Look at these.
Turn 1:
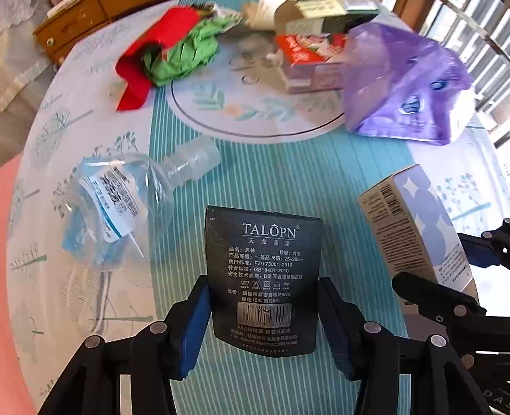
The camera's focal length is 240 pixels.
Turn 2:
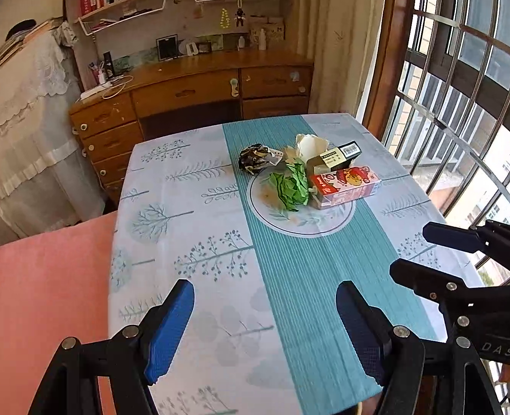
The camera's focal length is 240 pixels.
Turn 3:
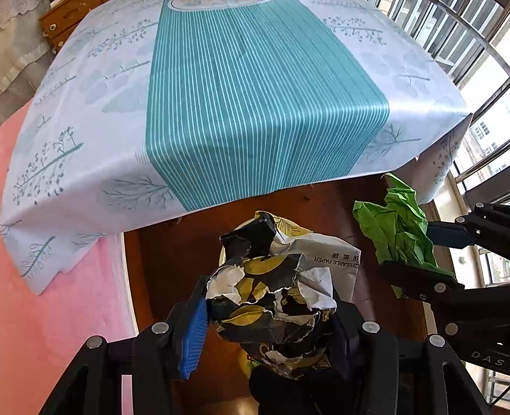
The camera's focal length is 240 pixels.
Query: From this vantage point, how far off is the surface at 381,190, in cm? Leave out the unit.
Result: 86
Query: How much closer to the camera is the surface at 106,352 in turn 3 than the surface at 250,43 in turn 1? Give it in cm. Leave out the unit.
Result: 16
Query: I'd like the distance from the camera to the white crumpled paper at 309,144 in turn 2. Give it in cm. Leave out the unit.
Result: 44
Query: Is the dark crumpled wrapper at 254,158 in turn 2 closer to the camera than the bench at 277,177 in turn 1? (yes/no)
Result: No.
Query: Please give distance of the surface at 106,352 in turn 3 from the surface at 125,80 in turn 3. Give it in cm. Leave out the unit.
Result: 25
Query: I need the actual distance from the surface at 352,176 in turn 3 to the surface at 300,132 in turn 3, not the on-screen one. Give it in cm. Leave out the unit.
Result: 15
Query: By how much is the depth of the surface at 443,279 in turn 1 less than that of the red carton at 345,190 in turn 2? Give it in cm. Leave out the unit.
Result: 30
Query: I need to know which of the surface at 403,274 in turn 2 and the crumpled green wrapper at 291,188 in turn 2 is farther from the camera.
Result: crumpled green wrapper at 291,188 in turn 2
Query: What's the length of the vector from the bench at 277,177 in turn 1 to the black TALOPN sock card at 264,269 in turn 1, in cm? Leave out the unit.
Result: 8
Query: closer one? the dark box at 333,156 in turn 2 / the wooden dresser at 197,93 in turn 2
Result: dark box
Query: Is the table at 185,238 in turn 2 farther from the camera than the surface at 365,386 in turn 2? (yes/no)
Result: Yes.
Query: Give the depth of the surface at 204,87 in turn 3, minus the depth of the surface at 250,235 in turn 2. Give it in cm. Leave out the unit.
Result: -19
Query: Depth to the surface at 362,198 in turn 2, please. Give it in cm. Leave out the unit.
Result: 42
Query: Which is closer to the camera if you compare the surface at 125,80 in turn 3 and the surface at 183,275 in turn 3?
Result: surface at 125,80 in turn 3
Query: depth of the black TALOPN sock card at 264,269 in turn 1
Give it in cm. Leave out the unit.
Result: 10
